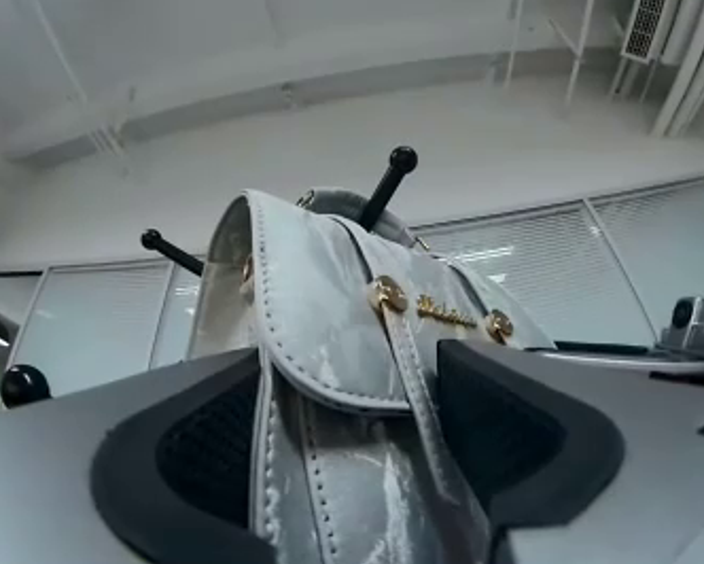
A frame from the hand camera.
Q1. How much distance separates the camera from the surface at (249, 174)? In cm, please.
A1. Around 194.9 centimetres.

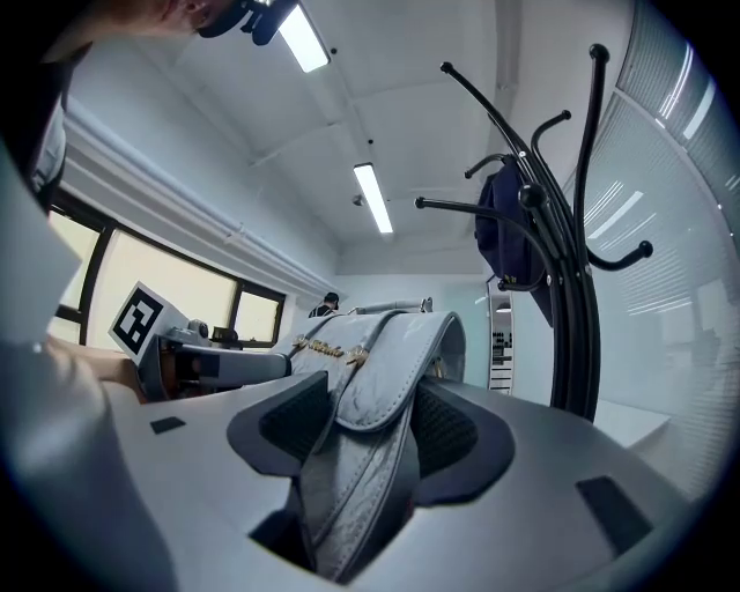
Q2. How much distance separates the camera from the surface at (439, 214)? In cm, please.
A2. Around 302.3 centimetres.

